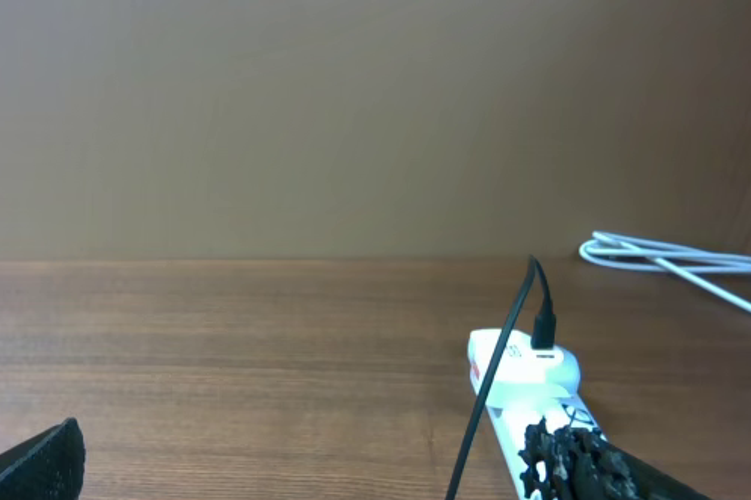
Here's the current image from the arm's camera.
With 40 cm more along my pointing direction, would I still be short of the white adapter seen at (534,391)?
Nope
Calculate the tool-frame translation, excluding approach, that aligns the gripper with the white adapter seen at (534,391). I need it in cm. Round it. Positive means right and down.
[14, 14]
